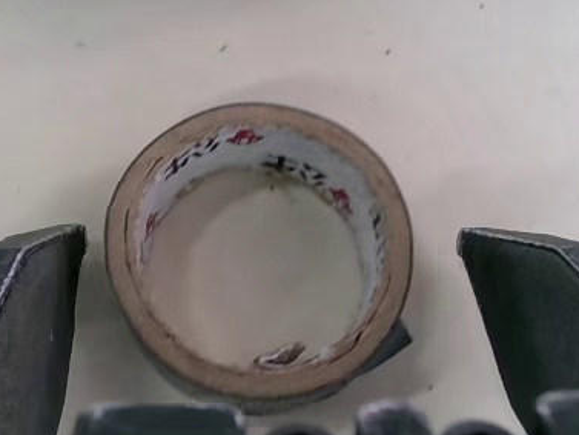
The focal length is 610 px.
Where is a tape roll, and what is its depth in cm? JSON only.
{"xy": [257, 137], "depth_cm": 10.9}
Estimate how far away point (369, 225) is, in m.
0.105
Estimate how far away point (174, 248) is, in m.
0.113
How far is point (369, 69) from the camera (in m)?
0.131
